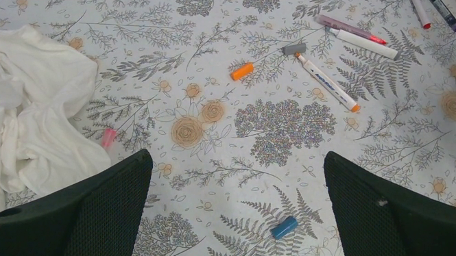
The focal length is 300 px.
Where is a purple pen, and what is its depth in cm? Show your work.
Position in the image: (324, 20)
Opposite edges: (314, 17), (385, 41)
Size in the image = √((385 - 314)² + (41 - 17)²) = 75 px
Physical size ≈ 10.7 cm
Distance from the camera = focal length · physical size / size in the image = 300 · 10.7 / 75 = 42.8 cm
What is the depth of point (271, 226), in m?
0.341
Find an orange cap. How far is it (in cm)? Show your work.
Position in the image: (247, 68)
Opposite edges: (232, 77), (252, 65)
Size in the image = √((252 - 232)² + (77 - 65)²) = 23 px
Physical size ≈ 3.2 cm
Distance from the camera = focal length · physical size / size in the image = 300 · 3.2 / 23 = 41.7 cm
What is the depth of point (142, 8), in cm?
41.7
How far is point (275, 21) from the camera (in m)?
0.425
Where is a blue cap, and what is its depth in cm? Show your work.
Position in the image: (289, 223)
Opposite edges: (273, 236), (295, 219)
Size in the image = √((295 - 273)² + (236 - 219)²) = 28 px
Physical size ≈ 3.1 cm
Distance from the camera = focal length · physical size / size in the image = 300 · 3.1 / 28 = 33.2 cm
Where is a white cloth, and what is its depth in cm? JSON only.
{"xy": [22, 77], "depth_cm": 35.8}
